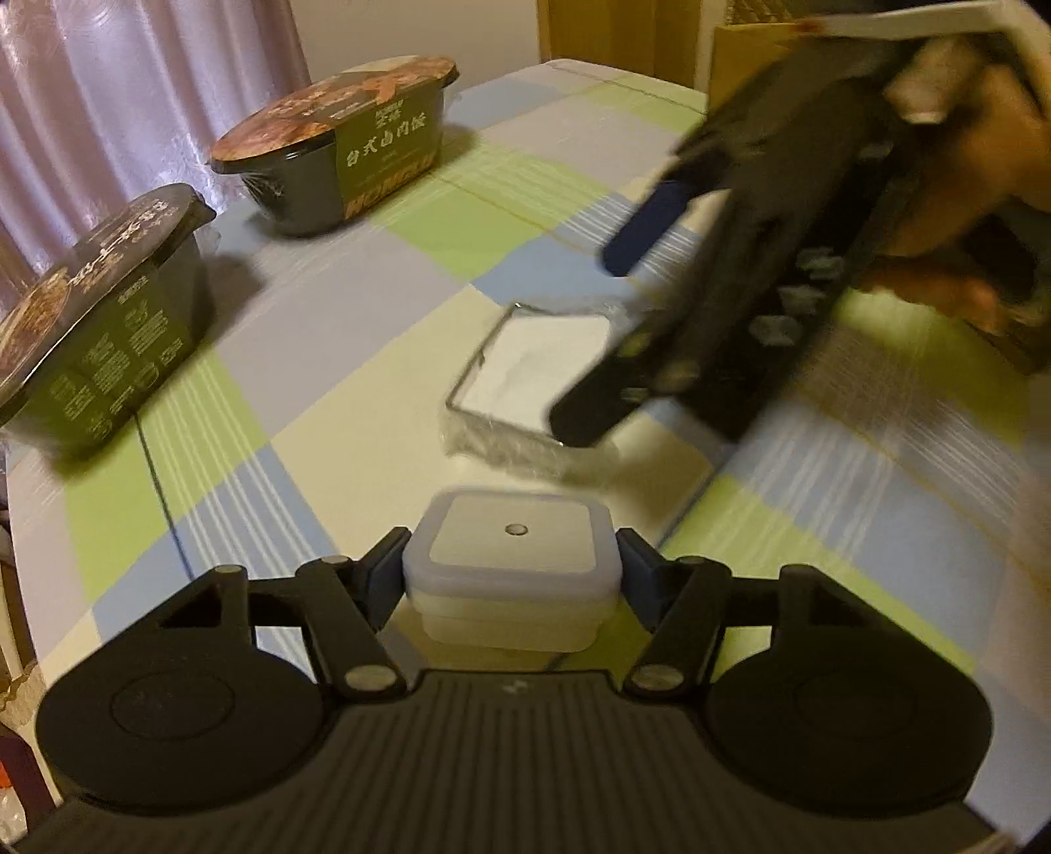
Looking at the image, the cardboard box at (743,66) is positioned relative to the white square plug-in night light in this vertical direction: up.
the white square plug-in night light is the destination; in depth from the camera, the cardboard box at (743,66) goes closer
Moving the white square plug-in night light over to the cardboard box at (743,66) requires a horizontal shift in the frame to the right.
